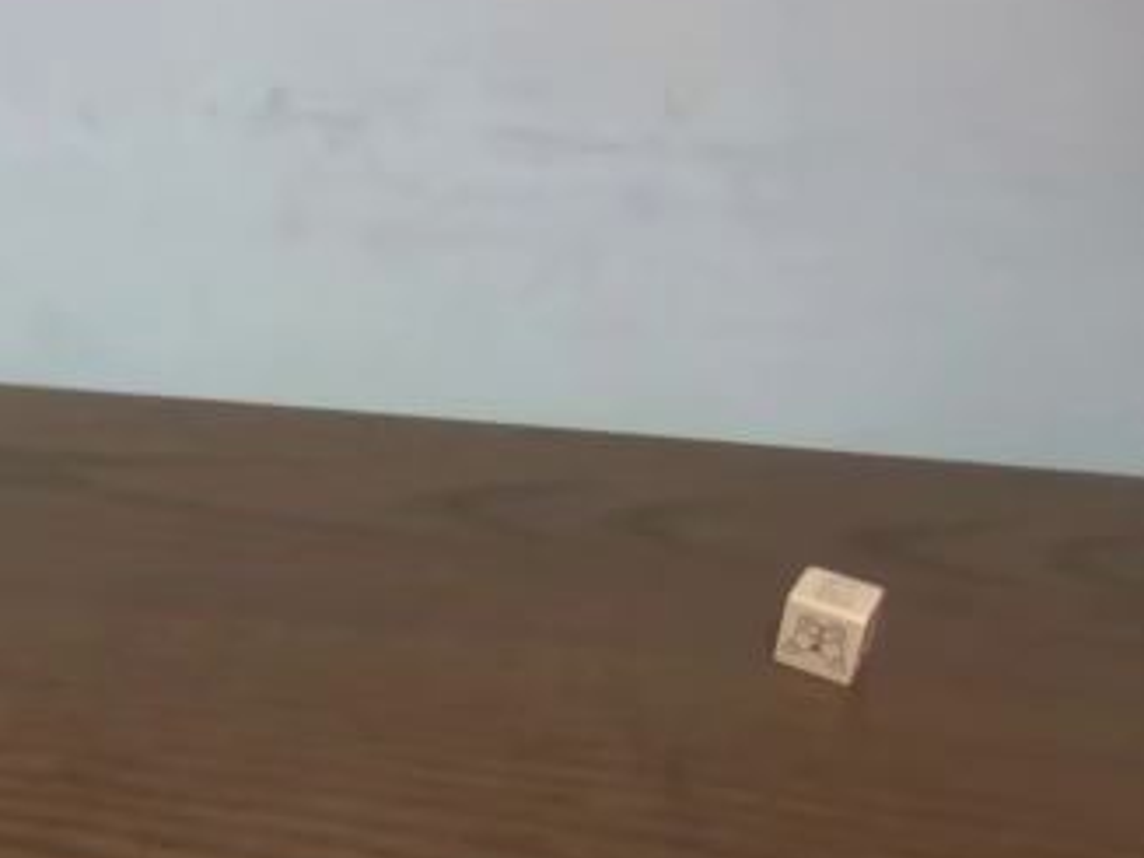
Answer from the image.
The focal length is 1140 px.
<question>Is the breadth of the pale block at [834, 600] smaller than 2 centimeters? Format: JSON</question>
<answer>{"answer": false}</answer>
